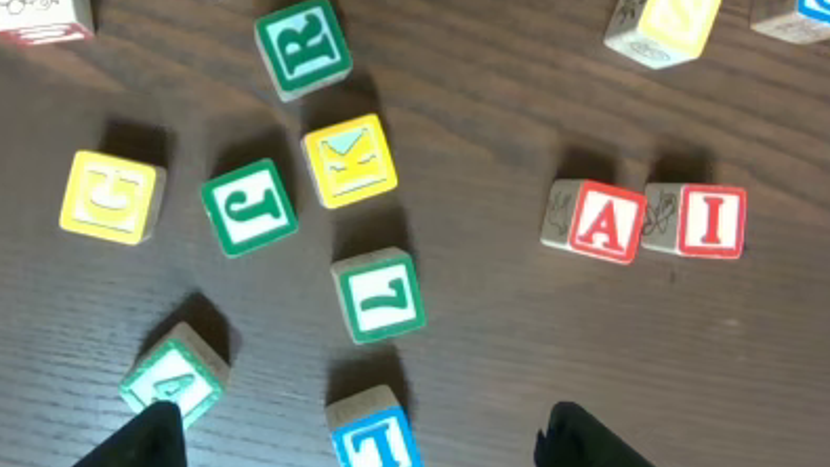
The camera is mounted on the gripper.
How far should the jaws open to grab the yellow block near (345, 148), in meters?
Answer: 0.030 m
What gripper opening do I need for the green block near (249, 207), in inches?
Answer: 1.2 in
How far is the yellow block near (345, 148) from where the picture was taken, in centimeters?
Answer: 26.2 cm
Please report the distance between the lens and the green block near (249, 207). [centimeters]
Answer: 25.8 cm
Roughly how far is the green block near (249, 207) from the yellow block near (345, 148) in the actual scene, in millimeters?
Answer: 43 mm
